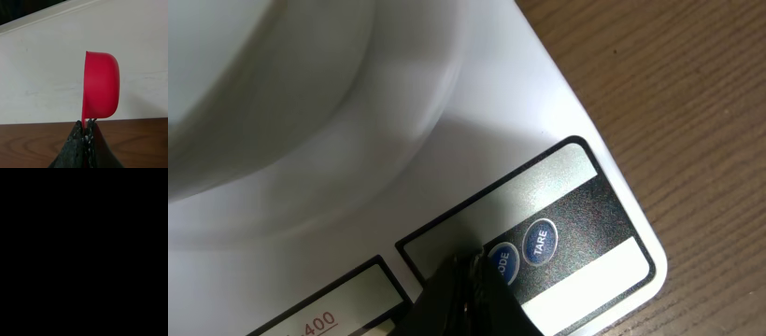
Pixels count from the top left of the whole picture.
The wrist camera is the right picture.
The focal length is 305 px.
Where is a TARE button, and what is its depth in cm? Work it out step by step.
Position in the image: (540, 241)
Edge pixels: (540, 220), (540, 265)
Apparent span = 265 - 220 = 45 px
Actual span: about 1.5 cm
Depth = focal length * actual span / apparent span = 305 * 1.5 / 45 = 10.2 cm
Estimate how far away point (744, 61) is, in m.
0.12
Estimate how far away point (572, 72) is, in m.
0.12
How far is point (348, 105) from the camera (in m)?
0.09
